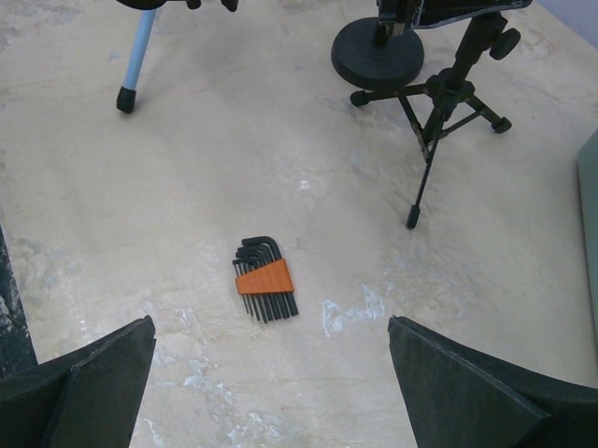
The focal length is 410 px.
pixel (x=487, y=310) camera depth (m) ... 0.37
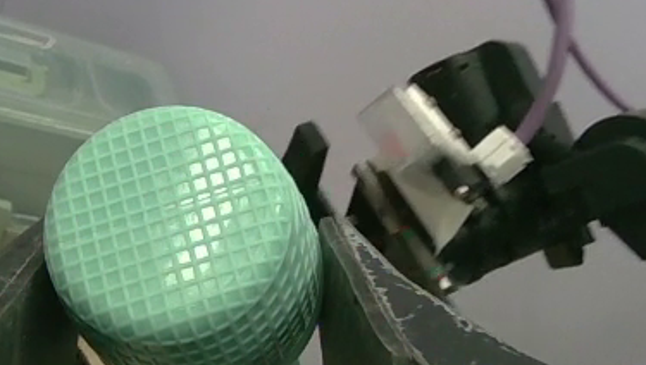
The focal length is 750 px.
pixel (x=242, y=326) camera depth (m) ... 0.10
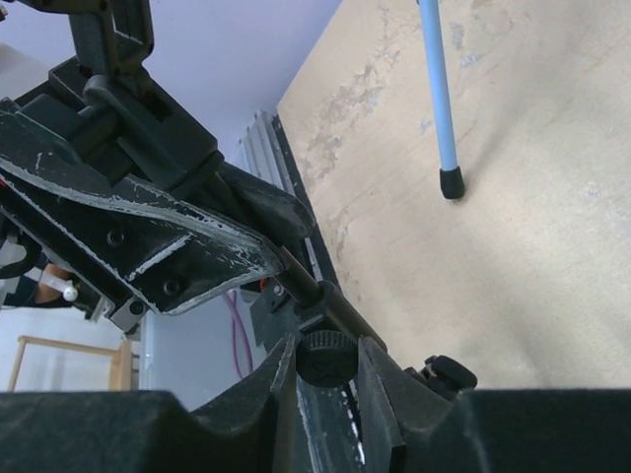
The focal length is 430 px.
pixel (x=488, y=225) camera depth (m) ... 0.33
